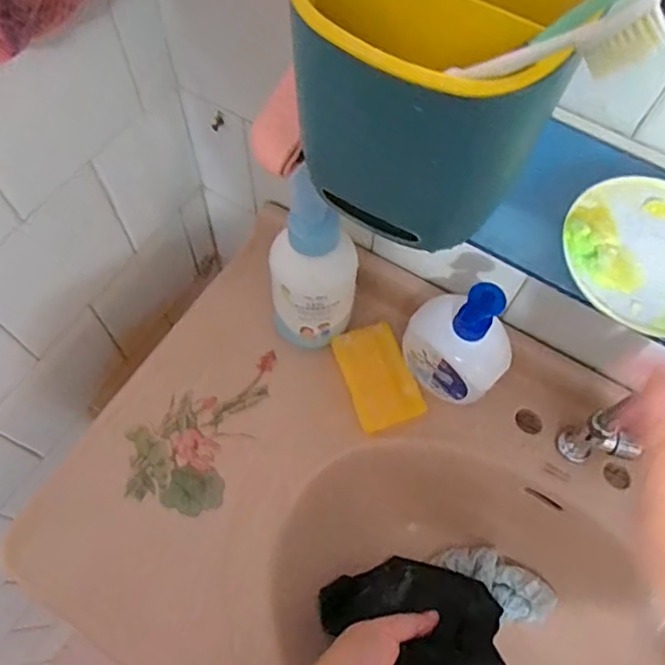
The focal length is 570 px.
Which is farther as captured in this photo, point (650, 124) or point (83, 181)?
point (83, 181)

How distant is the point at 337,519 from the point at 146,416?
0.699 ft

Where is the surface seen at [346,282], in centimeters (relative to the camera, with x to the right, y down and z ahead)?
(1.3, -4.7, 53.4)

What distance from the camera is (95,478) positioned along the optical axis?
528 mm

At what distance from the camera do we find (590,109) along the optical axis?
0.348 meters

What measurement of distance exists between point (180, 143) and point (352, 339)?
0.912ft

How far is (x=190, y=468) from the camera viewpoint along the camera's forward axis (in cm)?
54.0

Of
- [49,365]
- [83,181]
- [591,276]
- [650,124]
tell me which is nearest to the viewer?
[591,276]

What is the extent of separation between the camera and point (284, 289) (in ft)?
1.705

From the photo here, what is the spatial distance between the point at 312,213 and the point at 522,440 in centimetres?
31.3

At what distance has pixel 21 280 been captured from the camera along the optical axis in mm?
517

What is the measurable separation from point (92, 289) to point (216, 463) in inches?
9.14

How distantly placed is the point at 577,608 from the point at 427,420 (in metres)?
0.247

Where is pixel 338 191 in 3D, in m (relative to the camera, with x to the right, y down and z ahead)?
(0.003, -0.075, 0.303)

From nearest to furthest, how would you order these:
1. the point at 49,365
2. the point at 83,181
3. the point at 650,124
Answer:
the point at 650,124 → the point at 83,181 → the point at 49,365

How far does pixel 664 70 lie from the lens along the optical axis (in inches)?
12.18

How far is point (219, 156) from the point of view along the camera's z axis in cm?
67.0

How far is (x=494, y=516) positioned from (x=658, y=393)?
0.389m

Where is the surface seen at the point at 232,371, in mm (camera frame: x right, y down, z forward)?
(-101, 39, 584)

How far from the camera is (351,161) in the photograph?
28.9 centimetres

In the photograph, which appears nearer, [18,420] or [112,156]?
[112,156]

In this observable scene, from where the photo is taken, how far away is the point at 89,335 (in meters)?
0.642

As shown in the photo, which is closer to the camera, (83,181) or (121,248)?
(83,181)
